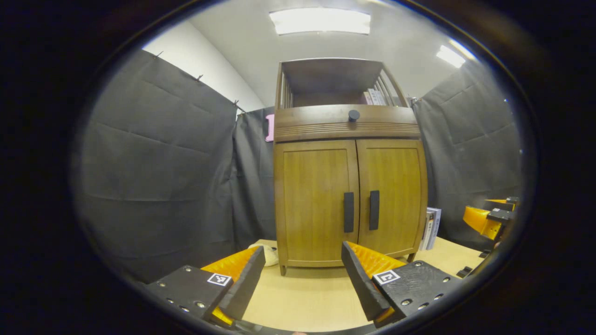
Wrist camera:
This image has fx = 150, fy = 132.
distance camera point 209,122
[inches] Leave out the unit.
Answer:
47.5
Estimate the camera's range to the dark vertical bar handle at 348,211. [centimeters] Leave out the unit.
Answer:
47.8
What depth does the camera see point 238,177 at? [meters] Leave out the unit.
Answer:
1.394
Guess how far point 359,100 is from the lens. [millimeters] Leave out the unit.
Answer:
842
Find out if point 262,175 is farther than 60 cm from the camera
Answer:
Yes.
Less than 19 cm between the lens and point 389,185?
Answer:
No.
